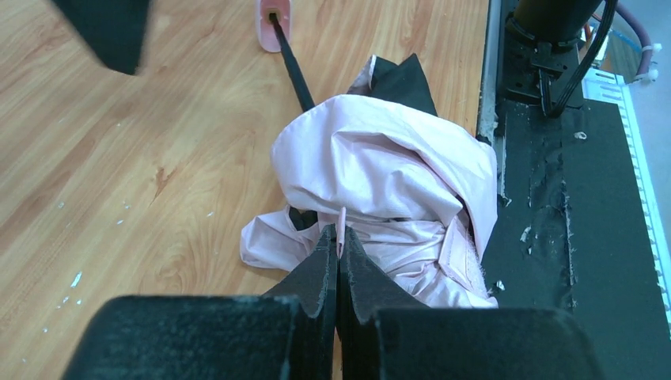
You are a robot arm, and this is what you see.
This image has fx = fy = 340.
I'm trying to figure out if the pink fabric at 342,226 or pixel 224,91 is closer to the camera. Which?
The pink fabric at 342,226.

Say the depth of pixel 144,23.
11.6 cm.

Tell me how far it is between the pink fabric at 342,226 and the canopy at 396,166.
3.4 cm.

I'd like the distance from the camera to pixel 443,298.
13.4 cm.

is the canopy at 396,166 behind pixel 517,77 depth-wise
No.

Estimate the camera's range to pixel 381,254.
14.3 cm.

